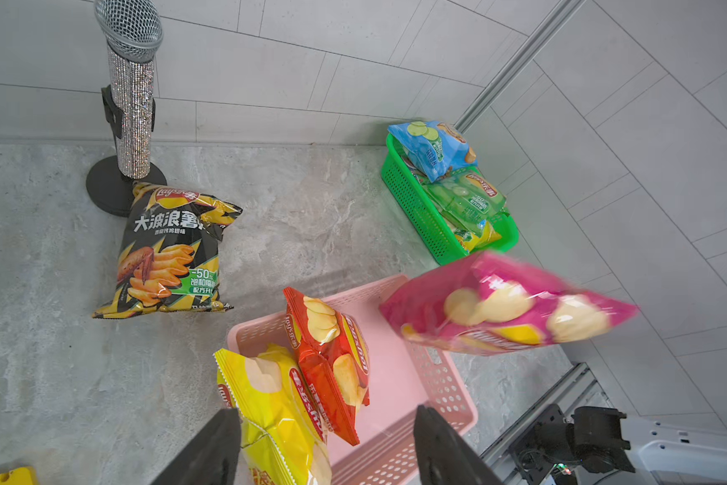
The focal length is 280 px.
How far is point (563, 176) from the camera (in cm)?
72.4
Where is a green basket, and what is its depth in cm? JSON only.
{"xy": [414, 200], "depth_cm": 67.4}
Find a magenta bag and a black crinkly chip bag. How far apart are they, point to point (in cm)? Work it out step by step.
Magenta bag: pixel (486, 305), depth ≈ 30.2 cm
Black crinkly chip bag: pixel (177, 221), depth ≈ 38.8 cm
Offset across the image ≈ 39.1 cm
Depth offset = 38.8 - 30.2 = 8.6 cm
Distance = √(offset across the image² + depth offset²) = √(39.1² + 8.6²) = 40.0 cm
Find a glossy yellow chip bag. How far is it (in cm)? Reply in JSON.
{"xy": [261, 384], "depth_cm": 25.4}
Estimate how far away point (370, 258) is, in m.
0.616
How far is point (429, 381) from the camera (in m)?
0.513
